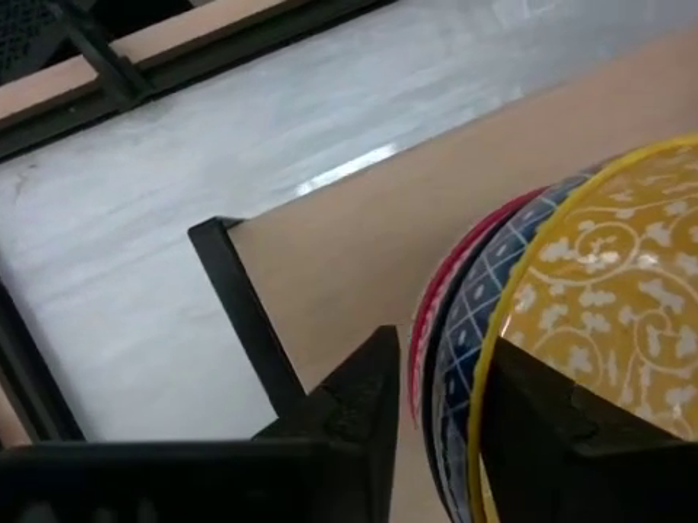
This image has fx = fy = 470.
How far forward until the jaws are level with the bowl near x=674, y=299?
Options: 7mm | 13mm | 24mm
24mm
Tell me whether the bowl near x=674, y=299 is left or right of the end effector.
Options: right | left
right
